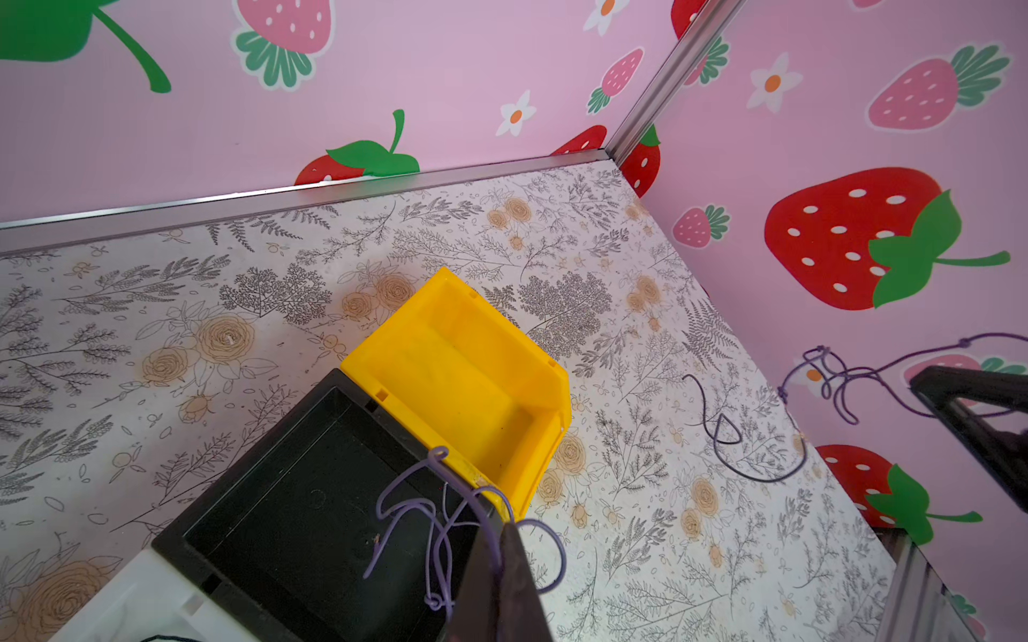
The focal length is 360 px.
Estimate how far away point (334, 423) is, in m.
0.30
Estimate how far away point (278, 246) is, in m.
0.34
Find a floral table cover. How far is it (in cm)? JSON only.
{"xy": [173, 335], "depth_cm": 28.2}
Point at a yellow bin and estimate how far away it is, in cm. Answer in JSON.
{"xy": [451, 368], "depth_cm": 35.6}
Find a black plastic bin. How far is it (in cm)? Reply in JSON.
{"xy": [273, 540], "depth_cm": 25.3}
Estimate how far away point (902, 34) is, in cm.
39.3
